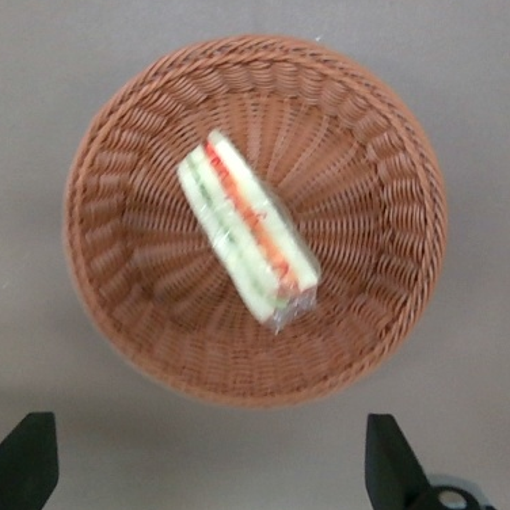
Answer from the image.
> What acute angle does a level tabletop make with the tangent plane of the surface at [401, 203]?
about 63°
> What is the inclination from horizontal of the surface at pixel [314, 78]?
about 63°
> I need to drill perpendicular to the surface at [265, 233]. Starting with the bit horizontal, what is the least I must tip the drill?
about 48°
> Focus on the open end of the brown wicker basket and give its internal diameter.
about 27.3 cm
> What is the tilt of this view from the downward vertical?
about 16°
